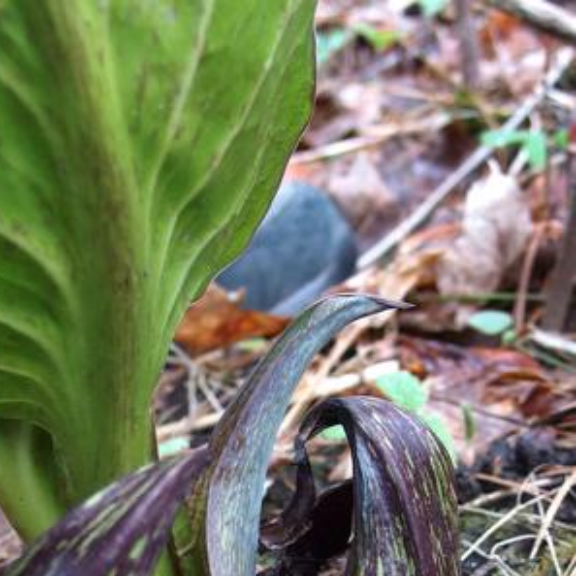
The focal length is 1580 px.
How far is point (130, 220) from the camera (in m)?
0.49
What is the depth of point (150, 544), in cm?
46.5
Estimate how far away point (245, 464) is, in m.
0.54
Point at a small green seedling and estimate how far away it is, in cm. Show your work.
Location: (416, 404)
Edges: (388, 375), (456, 458)
Size in pixels = √((456 - 388)² + (458 - 375)²) = 107 px
Real size ≈ 4.6 cm
Depth = focal length · real size / size in pixels = 1580 · 4.6 / 107 = 67.9 cm
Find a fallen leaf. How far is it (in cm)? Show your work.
Location: (485, 239)
Edges: (458, 322), (512, 179)
Size in pixels = √((512 - 458)² + (322 - 179)²) = 153 px
Real size ≈ 8.1 cm
Depth = focal length · real size / size in pixels = 1580 · 8.1 / 153 = 83.6 cm
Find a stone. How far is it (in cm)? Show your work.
Location: (293, 253)
Edges: (247, 305), (334, 204)
Size in pixels = √((334 - 247)² + (305 - 204)²) = 133 px
Real size ≈ 7.3 cm
Depth = focal length · real size / size in pixels = 1580 · 7.3 / 133 = 86.7 cm
